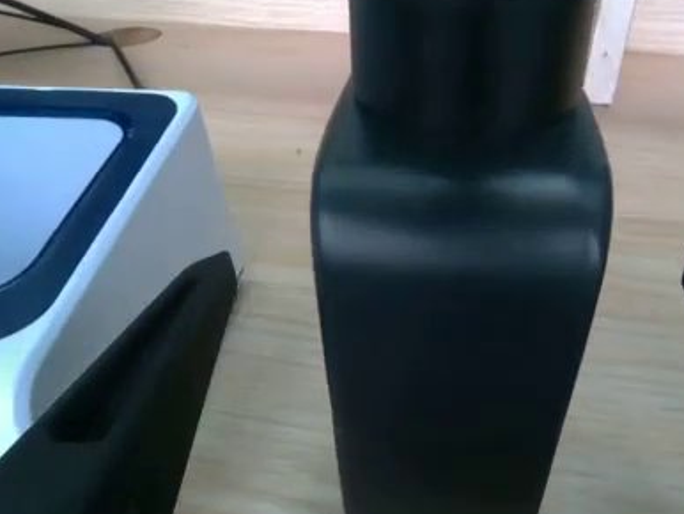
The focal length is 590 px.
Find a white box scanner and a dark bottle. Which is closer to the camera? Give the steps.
White box scanner: pixel (43, 204), depth: about 13.6 cm
Dark bottle: pixel (465, 179), depth: about 6.5 cm
Depths: 6.5 < 13.6
Closer: dark bottle
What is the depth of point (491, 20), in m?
0.061
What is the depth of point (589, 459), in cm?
15.4
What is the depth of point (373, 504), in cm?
9.3
